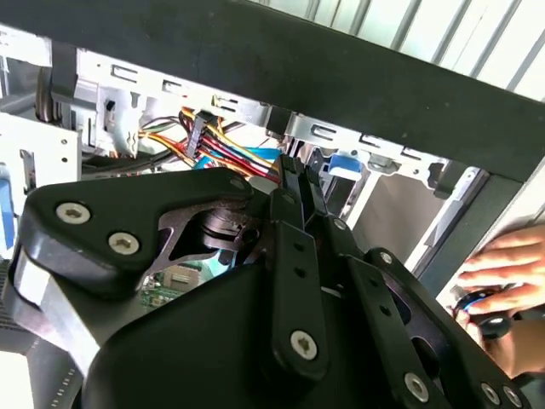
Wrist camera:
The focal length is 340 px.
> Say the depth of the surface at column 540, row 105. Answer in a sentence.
Measured from the camera, the surface at column 540, row 105 is 14.6 cm away.
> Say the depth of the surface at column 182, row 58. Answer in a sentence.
Measured from the camera, the surface at column 182, row 58 is 13.6 cm away.
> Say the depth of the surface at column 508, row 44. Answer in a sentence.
Measured from the camera, the surface at column 508, row 44 is 29.3 cm away.
